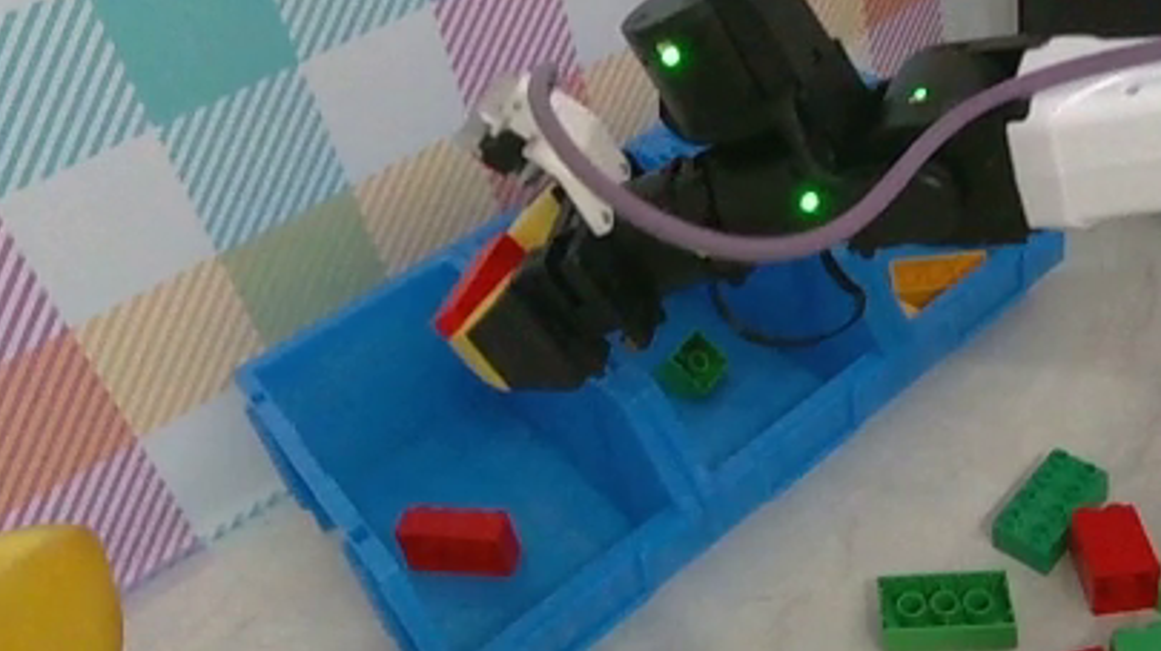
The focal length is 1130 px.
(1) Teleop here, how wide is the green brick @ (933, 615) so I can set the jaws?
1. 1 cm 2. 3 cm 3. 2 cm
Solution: 2
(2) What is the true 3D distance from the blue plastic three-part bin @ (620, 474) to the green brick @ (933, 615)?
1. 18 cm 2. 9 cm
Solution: 1
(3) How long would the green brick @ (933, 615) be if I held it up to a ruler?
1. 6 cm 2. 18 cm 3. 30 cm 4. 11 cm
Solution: 1
